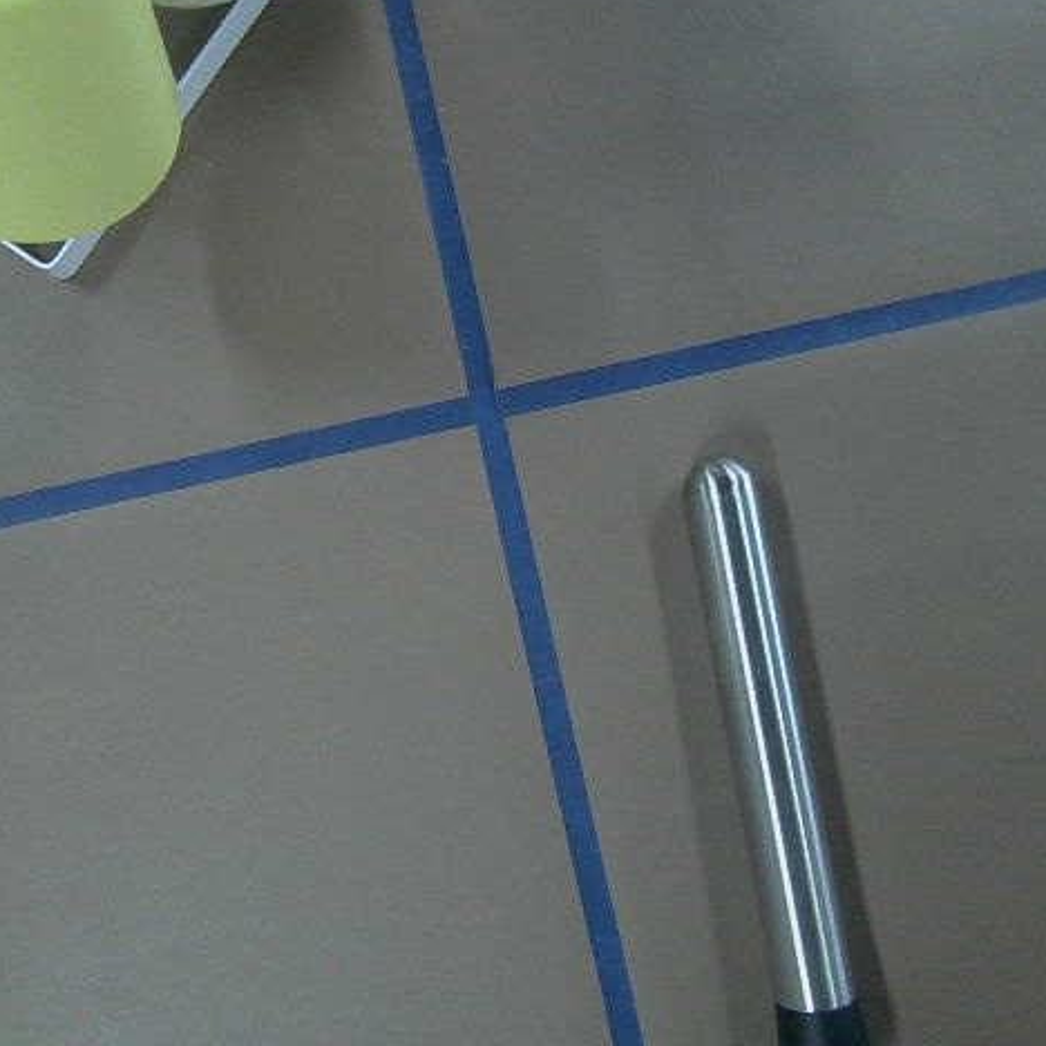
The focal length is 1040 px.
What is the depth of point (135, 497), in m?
0.35
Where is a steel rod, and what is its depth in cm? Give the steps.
Pixel: (774, 756)
Edge pixels: (733, 762), (807, 747)
Apparent size = sqrt((807 - 733)^2 + (762 - 747)^2) = 76 px
Real size: about 2.4 cm
Distance = focal length * real size / apparent size = 1040 * 2.4 / 76 = 32.8 cm
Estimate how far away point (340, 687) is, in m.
0.34
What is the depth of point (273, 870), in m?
0.34
